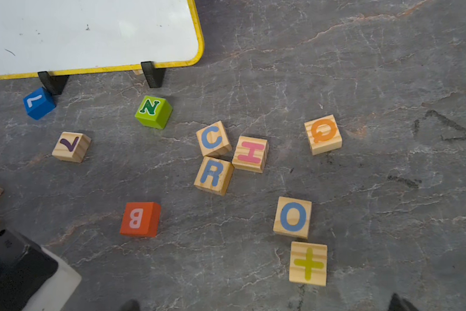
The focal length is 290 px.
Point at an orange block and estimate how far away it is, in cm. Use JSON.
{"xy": [141, 218], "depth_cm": 27.5}
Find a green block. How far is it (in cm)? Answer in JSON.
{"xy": [155, 110], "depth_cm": 32.2}
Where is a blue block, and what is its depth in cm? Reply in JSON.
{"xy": [39, 103], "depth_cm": 36.8}
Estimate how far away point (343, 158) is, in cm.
28.0
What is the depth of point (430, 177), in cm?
25.8
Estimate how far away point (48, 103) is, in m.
0.37
